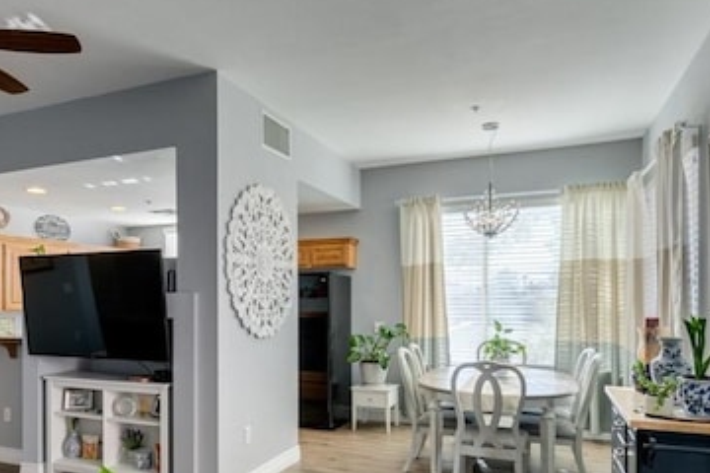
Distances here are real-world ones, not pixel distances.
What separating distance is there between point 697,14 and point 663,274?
1.49 metres

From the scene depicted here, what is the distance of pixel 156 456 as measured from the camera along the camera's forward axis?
3.65 metres

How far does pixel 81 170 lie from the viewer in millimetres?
4232

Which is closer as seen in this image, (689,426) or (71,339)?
(689,426)

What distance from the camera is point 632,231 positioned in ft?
16.4

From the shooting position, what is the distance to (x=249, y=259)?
383cm

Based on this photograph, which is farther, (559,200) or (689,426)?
(559,200)

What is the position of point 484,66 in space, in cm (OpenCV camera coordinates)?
(78, -105, 382)

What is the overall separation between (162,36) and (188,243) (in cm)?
123

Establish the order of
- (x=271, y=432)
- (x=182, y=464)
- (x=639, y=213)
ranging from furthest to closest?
(x=639, y=213), (x=271, y=432), (x=182, y=464)

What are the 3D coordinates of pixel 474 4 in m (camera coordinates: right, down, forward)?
(0.57, -1.14, 3.06)

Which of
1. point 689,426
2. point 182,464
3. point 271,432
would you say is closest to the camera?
point 689,426

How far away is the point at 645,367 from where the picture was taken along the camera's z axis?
9.93 feet

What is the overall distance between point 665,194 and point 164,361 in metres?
3.37

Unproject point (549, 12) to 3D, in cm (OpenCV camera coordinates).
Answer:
(97, -113, 320)

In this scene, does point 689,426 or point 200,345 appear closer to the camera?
point 689,426

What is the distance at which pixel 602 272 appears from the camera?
5.50 m

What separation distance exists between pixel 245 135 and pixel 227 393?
70.4 inches

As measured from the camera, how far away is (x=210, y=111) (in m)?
3.59

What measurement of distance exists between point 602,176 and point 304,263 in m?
3.03

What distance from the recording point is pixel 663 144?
392cm

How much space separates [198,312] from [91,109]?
67.5 inches

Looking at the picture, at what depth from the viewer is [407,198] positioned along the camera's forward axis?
6270 mm
